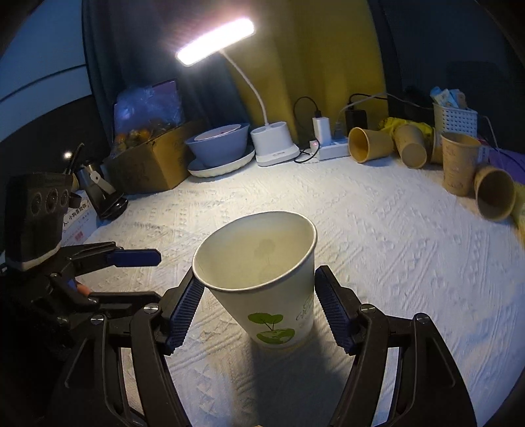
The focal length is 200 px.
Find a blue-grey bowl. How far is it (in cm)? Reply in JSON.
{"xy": [218, 145], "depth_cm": 44.8}
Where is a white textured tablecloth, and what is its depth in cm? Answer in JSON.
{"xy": [377, 246], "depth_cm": 19.8}
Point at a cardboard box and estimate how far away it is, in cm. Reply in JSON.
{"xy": [148, 164], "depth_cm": 44.6}
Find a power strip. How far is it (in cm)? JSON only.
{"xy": [333, 148], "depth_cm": 41.5}
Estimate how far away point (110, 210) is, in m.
0.417
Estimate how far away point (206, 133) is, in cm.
53.4
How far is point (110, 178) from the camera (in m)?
0.509
